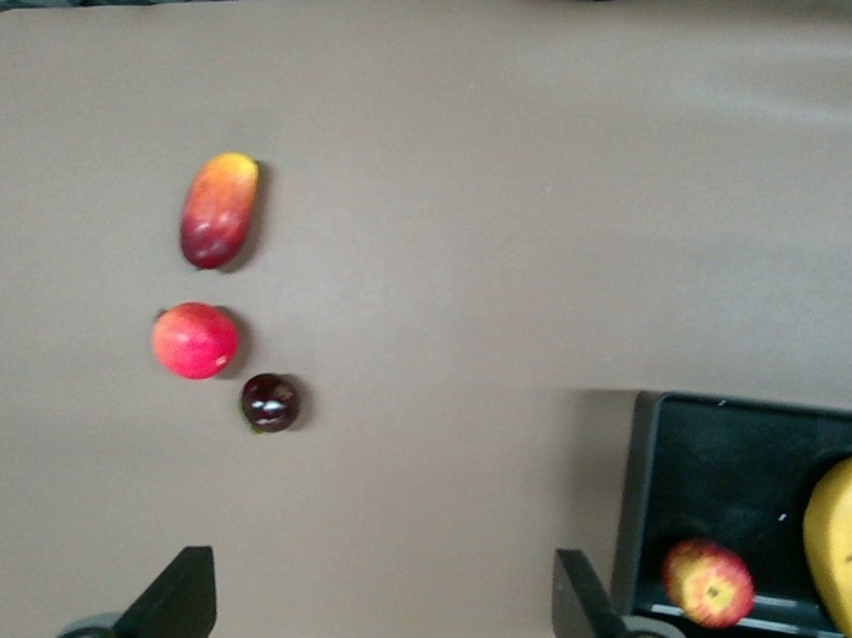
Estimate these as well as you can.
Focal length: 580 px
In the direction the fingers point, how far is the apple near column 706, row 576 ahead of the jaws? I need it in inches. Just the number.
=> 12.8
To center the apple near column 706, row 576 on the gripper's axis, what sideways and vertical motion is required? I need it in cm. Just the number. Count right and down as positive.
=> (+26.1, +15.6)
